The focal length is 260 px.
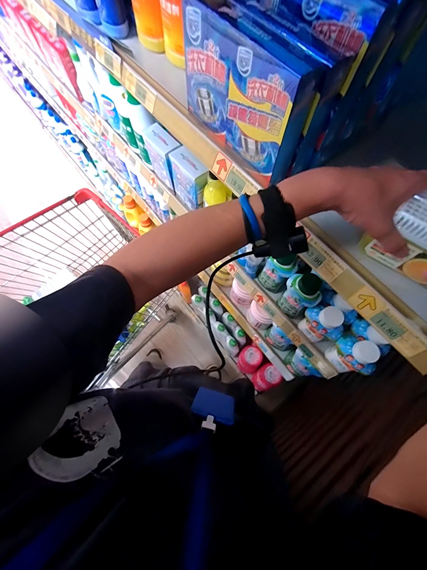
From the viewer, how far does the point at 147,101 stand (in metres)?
0.531

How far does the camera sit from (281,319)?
679 millimetres

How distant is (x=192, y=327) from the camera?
56.86 inches

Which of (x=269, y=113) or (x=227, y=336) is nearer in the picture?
(x=269, y=113)

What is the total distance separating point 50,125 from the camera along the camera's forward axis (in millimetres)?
1586

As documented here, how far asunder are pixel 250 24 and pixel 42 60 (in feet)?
4.245

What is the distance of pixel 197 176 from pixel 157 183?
9.71 inches

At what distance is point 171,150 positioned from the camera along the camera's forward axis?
0.674m

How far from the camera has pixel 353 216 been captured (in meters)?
0.292

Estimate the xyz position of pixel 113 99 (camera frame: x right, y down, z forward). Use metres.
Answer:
(-0.290, -0.536, 0.748)

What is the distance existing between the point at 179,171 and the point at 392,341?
603 mm

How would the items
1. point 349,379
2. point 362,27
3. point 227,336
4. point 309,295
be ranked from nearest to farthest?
point 362,27 < point 309,295 < point 349,379 < point 227,336

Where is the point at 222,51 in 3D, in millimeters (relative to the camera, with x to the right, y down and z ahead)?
(12, -303, 336)

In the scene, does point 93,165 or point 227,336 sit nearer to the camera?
point 227,336

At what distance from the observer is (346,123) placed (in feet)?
1.277

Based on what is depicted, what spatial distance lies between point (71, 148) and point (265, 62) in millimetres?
1667

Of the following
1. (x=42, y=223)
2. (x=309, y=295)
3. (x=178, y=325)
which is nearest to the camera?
(x=309, y=295)

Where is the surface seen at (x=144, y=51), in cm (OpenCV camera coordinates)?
(-15.2, -51.3, 57.0)

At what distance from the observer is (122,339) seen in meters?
0.910

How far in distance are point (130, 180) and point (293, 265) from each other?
3.066 ft

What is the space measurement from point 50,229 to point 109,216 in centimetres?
19.8

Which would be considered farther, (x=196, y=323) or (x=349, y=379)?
(x=196, y=323)

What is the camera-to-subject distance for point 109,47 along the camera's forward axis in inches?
21.82
